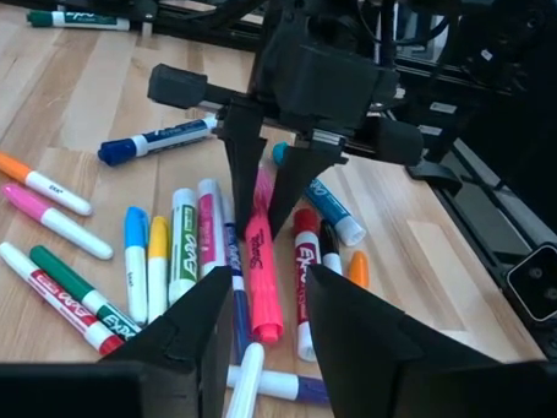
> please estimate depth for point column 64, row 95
35.7 cm
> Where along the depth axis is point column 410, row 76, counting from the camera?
63.5 cm
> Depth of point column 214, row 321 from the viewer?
7.1 cm
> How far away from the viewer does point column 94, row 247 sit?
23.2 cm
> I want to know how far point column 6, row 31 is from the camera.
41.5 cm
